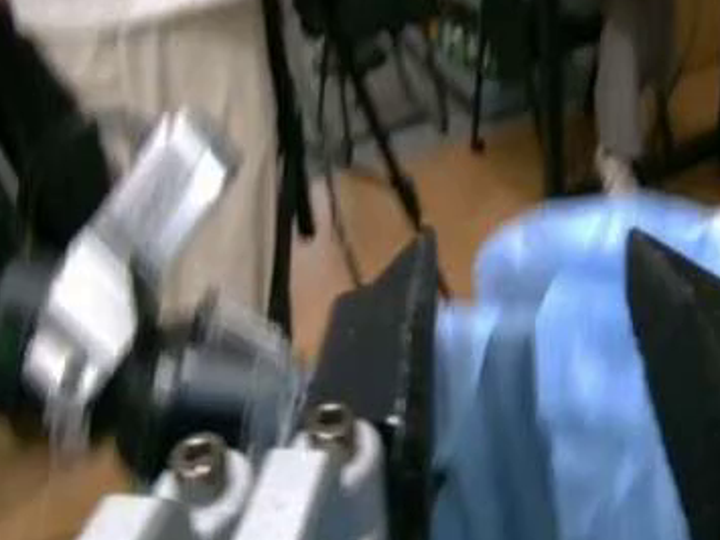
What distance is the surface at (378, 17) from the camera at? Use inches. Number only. 101.1
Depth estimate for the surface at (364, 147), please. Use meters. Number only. 2.731
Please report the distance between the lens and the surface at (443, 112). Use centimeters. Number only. 262.8
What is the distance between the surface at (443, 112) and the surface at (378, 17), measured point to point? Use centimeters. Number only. 37.2
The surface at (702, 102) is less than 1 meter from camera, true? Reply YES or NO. NO
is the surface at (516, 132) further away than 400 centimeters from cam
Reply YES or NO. NO
